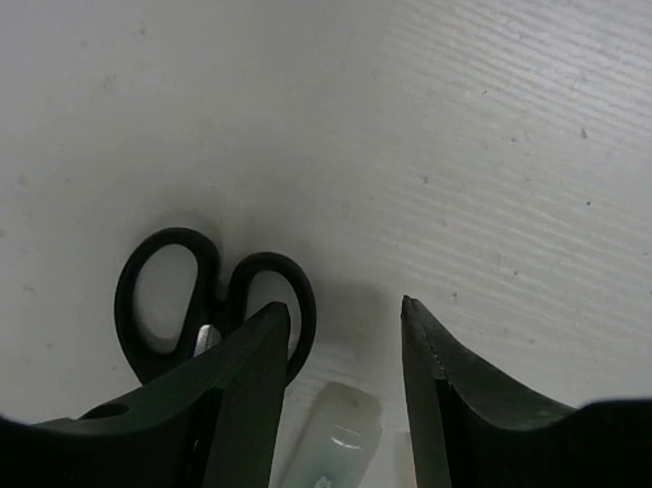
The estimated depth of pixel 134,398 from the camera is 8.3 centimetres.
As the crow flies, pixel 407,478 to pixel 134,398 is 13.0 centimetres.
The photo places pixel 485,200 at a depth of 16.0 centimetres.
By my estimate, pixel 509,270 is 16.4 centimetres from the camera.
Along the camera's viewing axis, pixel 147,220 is 17.0 centimetres out.
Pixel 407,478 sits 18.3 centimetres from the camera.
